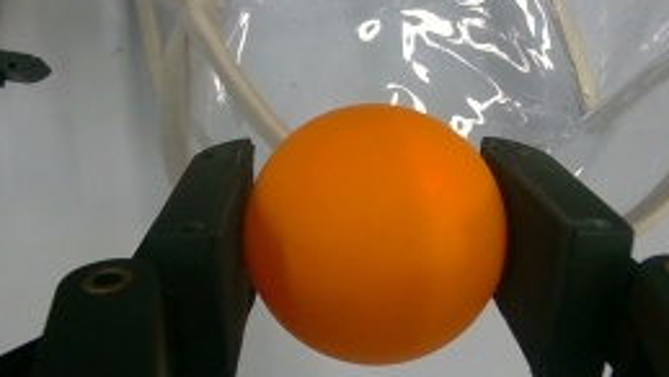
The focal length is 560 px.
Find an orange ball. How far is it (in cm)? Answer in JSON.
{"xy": [375, 220], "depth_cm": 8.4}
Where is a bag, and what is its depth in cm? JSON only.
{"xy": [577, 19], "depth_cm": 33.5}
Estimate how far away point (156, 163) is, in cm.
33.7
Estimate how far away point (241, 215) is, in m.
0.094
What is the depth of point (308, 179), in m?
0.089
